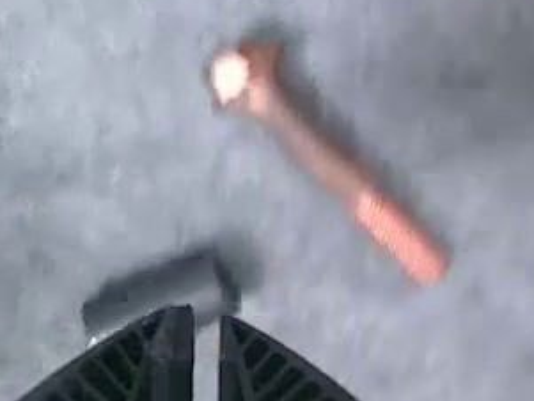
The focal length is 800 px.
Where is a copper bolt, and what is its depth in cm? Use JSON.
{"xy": [243, 73], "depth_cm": 17.6}
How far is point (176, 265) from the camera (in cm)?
19.5
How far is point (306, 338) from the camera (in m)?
0.20
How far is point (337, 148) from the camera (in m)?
0.19
